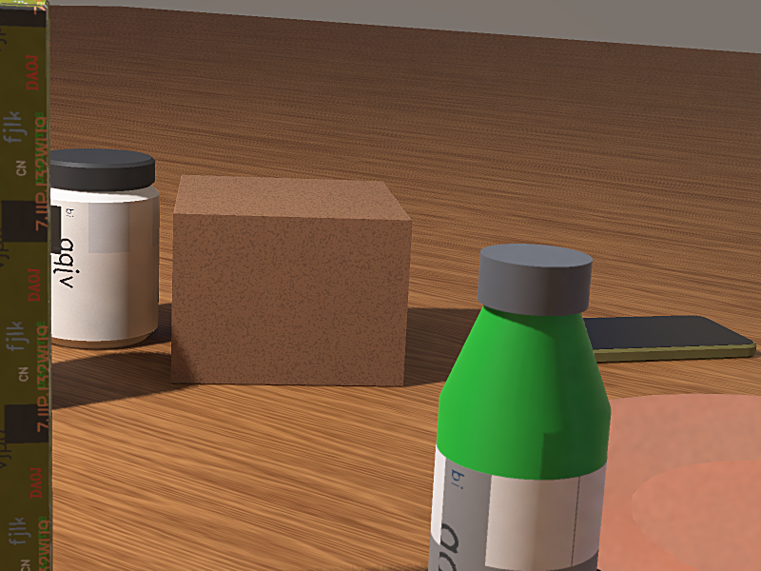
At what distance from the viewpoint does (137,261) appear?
2.381 feet

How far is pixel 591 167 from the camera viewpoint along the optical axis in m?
1.56

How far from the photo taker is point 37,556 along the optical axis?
36.1 centimetres

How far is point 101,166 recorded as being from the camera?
0.71 metres

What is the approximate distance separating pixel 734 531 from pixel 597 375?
0.624ft

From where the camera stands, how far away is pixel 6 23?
32.8 cm

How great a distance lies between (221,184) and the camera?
0.75m

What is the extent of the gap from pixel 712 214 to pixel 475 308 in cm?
49.4

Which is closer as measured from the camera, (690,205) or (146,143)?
(690,205)

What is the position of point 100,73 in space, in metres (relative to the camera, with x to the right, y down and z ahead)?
(-0.530, -0.400, 2.524)

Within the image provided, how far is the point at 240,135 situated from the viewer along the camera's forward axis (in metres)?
1.70

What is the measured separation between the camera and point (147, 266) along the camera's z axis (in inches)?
28.90

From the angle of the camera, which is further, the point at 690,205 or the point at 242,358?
the point at 690,205

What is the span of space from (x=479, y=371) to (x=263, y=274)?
328mm

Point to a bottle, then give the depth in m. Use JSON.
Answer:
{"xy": [522, 423], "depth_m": 0.344}

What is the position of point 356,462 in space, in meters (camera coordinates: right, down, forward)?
(-0.011, 0.077, 0.579)

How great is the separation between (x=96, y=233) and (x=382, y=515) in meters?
0.27
